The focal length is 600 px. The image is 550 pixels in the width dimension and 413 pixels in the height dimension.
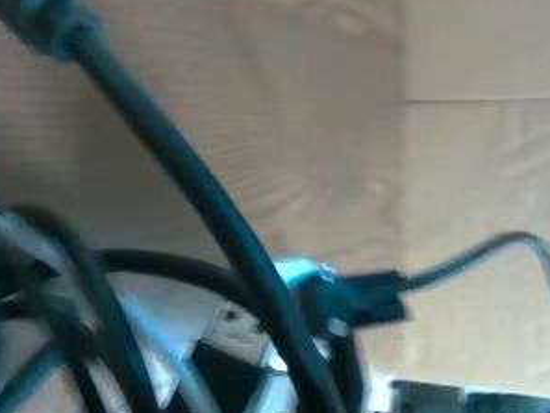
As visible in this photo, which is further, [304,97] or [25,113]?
[304,97]

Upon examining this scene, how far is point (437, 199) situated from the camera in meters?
0.814

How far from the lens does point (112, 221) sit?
1.071ft

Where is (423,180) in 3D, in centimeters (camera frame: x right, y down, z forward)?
(20.5, -3.6, 81.9)

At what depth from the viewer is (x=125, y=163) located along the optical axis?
0.334 meters

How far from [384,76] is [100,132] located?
50.7cm

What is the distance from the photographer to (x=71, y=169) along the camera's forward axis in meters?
0.298

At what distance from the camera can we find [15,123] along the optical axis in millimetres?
269

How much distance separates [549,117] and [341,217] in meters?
0.321

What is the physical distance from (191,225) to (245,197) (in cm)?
7.0

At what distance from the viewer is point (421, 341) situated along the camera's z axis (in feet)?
2.779

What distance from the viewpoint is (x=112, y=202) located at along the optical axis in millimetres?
326

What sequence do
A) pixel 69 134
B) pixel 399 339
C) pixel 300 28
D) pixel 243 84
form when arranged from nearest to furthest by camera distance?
pixel 69 134
pixel 243 84
pixel 300 28
pixel 399 339

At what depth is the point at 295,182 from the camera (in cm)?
52.9

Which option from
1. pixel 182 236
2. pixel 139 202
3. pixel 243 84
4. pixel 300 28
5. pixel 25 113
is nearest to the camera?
pixel 25 113

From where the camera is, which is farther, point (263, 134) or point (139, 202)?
point (263, 134)

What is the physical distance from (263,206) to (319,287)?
0.271 metres

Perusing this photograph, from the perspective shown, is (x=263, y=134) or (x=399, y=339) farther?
(x=399, y=339)

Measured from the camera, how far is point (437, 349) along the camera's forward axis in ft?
2.746

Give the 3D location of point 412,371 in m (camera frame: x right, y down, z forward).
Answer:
(0.201, 0.241, 0.860)

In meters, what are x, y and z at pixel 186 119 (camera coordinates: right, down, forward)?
(-0.054, -0.054, 0.381)

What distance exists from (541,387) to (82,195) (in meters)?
0.704

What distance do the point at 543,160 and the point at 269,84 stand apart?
443 mm
